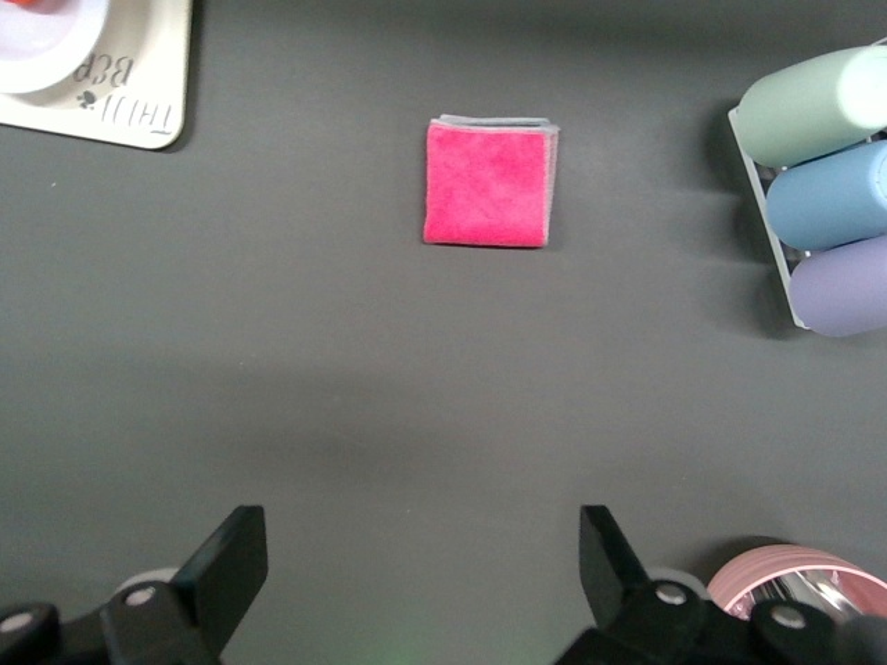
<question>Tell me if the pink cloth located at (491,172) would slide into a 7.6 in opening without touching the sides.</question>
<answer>Yes.</answer>
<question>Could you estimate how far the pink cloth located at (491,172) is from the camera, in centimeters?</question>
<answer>Its depth is about 51.1 cm.</answer>
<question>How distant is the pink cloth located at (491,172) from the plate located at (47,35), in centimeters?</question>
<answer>Around 47.2 cm, point to point.</answer>
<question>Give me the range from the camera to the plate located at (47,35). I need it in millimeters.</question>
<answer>Depth: 540 mm.</answer>
